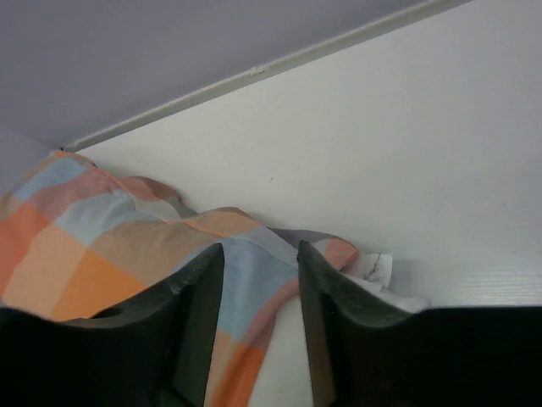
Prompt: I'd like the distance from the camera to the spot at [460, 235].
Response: That's 34.5 centimetres.

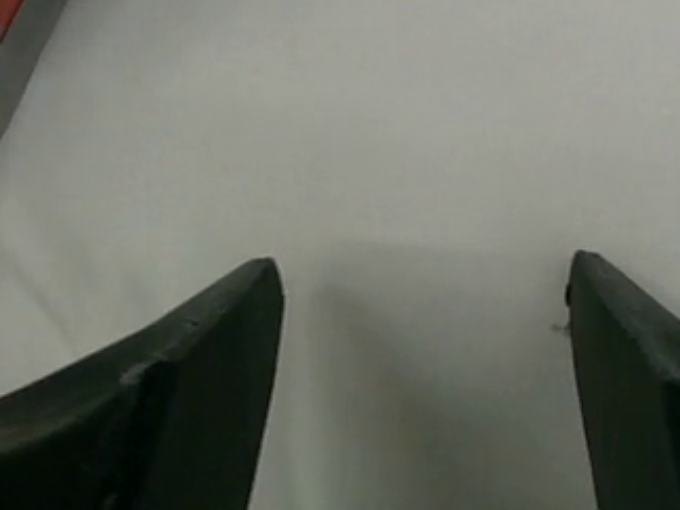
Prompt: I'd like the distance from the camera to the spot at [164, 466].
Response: That's 9.5 centimetres.

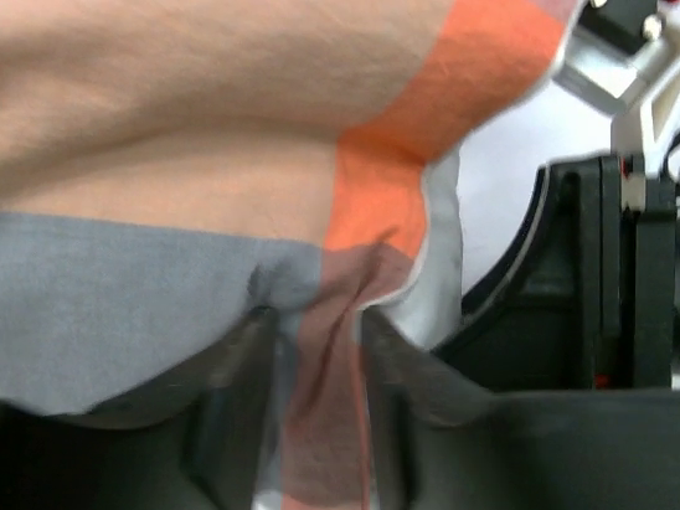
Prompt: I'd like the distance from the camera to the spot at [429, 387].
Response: That's 8.5 centimetres.

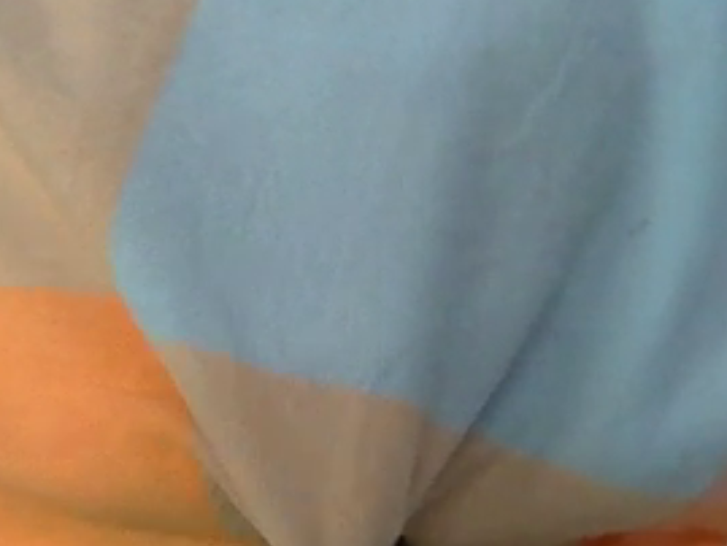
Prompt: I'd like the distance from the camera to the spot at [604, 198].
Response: That's 15.5 centimetres.

